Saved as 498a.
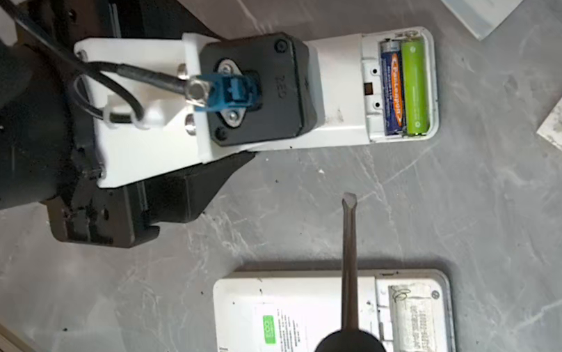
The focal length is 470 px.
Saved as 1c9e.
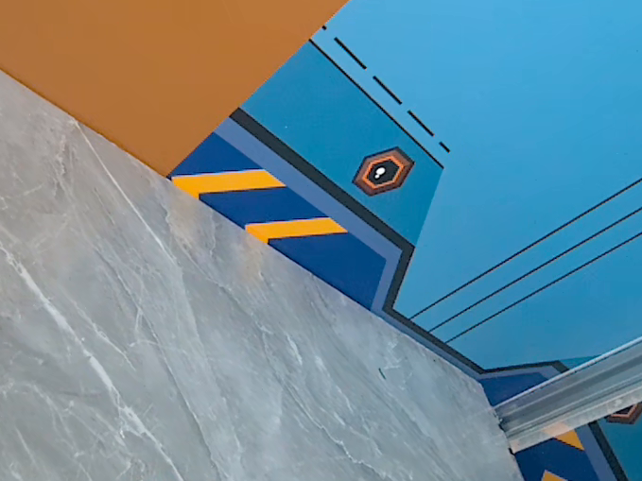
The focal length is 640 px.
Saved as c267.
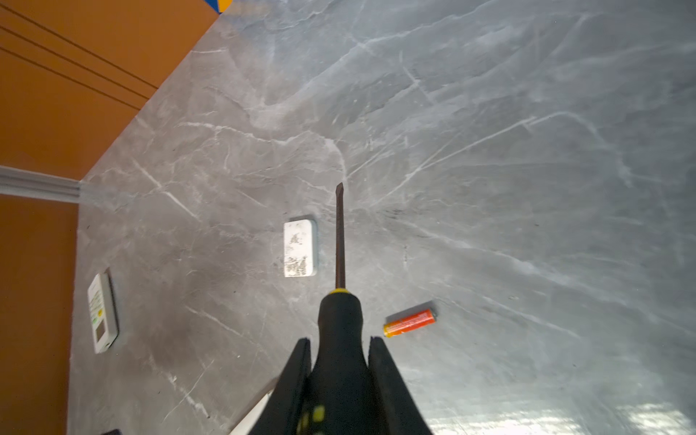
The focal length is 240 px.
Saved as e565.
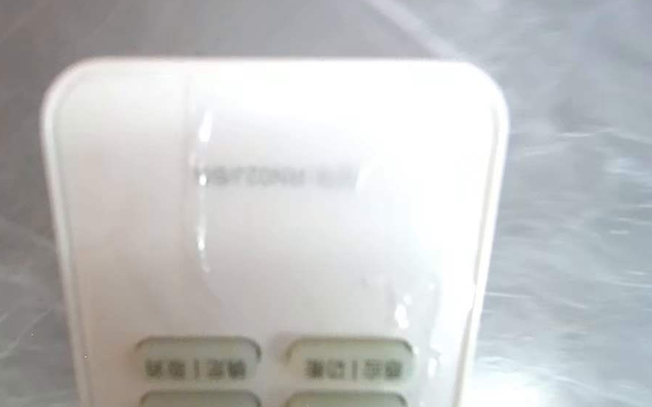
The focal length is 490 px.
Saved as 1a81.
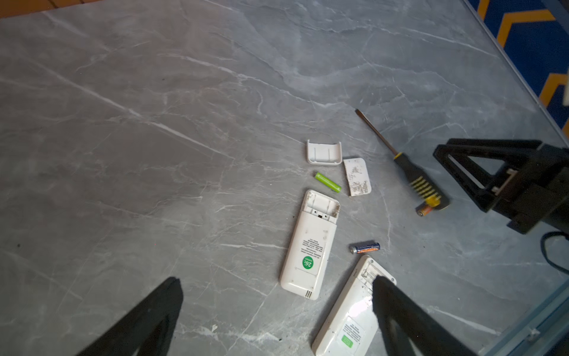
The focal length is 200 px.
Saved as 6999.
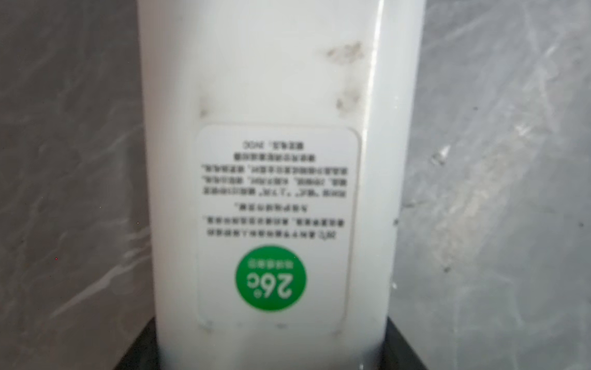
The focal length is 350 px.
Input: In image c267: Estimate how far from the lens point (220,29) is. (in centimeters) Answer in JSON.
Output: {"answer_cm": 41.6}
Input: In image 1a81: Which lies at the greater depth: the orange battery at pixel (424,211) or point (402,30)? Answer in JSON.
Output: {"answer": "point (402,30)"}
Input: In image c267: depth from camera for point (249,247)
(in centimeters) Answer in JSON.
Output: {"answer_cm": 30.4}
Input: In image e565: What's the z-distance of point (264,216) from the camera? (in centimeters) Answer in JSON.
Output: {"answer_cm": 5.5}
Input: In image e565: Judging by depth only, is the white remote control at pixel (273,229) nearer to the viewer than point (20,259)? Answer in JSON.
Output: {"answer": true}
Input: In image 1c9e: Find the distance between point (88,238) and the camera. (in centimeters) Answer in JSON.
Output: {"answer_cm": 36.0}
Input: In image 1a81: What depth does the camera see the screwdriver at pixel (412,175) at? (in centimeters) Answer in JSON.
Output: {"answer_cm": 31.4}
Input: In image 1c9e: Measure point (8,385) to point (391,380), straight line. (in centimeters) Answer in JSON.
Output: {"answer_cm": 40.8}
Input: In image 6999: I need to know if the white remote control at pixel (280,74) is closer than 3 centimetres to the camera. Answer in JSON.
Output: {"answer": false}
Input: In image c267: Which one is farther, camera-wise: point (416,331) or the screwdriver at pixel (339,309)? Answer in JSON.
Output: {"answer": "point (416,331)"}
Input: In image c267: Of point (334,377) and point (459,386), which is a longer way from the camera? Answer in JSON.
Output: {"answer": "point (459,386)"}
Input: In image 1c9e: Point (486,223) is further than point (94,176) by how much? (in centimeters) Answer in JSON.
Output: {"answer_cm": 20.9}
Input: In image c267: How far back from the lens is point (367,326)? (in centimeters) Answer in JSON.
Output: {"answer_cm": 21.8}
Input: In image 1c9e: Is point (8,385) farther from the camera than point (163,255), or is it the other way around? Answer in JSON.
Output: {"answer": "point (163,255)"}
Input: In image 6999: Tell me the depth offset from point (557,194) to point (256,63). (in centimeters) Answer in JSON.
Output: {"answer_cm": -2.5}
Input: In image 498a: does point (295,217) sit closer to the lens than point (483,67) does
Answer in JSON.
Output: {"answer": false}
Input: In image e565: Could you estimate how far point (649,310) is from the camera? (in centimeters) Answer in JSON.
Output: {"answer_cm": 21.1}
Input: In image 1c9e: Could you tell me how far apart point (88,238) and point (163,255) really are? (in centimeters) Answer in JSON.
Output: {"answer_cm": 6.6}
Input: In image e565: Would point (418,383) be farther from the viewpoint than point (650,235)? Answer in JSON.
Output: {"answer": false}
